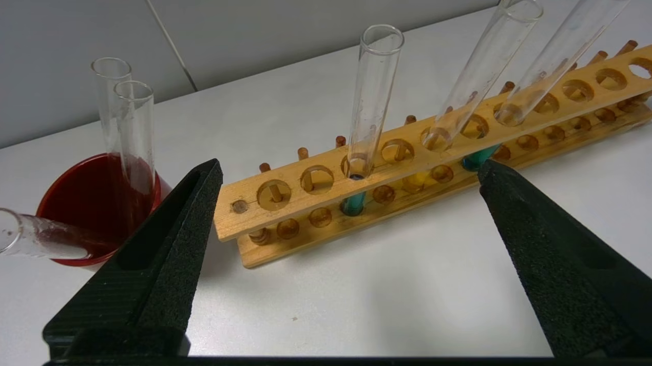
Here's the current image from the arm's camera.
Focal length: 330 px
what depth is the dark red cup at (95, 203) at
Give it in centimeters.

Estimated at 24.4 centimeters.

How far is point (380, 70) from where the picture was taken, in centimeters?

Approximately 13.9 centimeters.

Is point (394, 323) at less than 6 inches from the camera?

nope

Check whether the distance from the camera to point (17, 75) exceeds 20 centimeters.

yep

